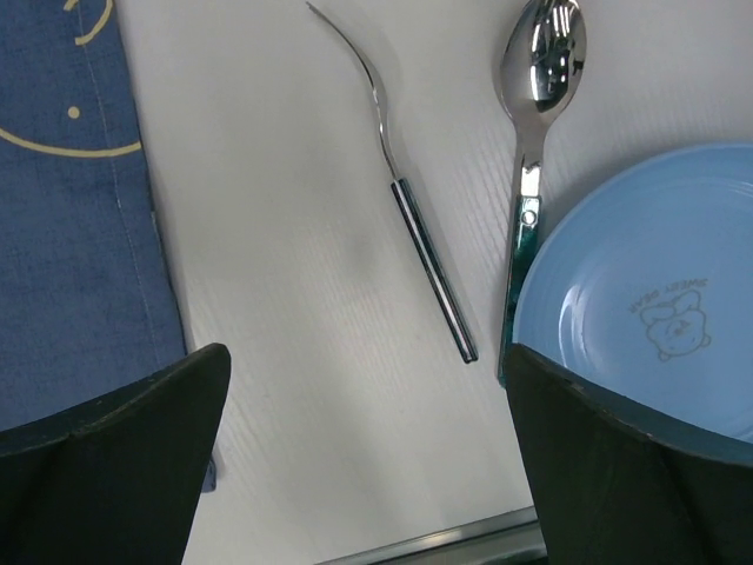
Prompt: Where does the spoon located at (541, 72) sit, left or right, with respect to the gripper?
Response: right

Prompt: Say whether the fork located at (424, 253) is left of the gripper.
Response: no

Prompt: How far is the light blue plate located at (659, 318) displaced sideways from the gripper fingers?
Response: 16.7 cm to the right

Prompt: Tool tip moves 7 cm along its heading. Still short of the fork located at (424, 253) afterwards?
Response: yes

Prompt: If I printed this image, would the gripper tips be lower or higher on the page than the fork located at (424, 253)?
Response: lower

